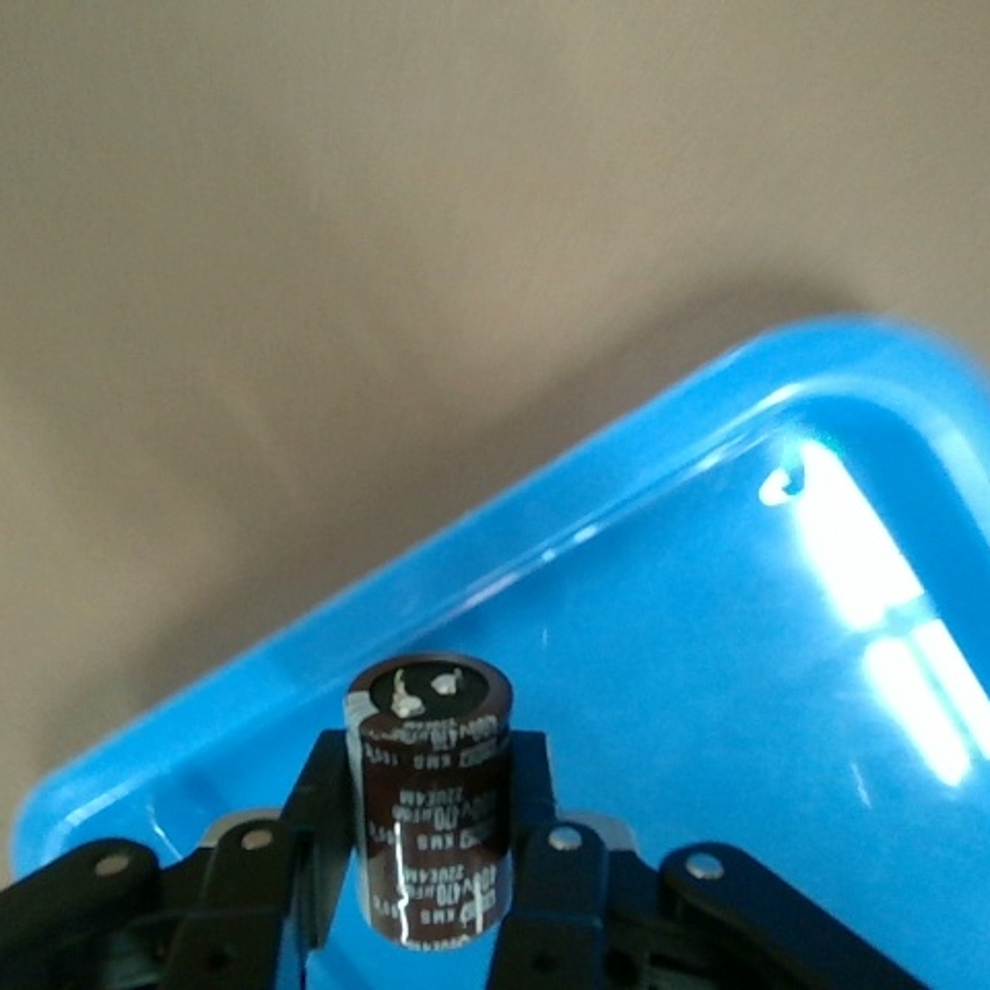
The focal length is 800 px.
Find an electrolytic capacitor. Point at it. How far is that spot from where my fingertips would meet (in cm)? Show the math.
Where the fingertips would meet: at (430, 806), depth ~ 16.4 cm
Electrolytic capacitor: at (427, 797), depth ~ 13.3 cm
Forward = object depth - fingertip depth = 13.3 - 16.4 = -3.1 cm
Right of the fingertips ~ 0.1 cm
Down from the fingertips ~ -1.3 cm
Distance = sqrt(forward**2 + right**2 + down**2) = sqrt((-3.1)**2 + 0.1**2 + (-1.3)**2) = 3.4 cm
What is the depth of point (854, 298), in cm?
17.5
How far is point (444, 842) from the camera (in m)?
0.136
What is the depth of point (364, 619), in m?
0.174
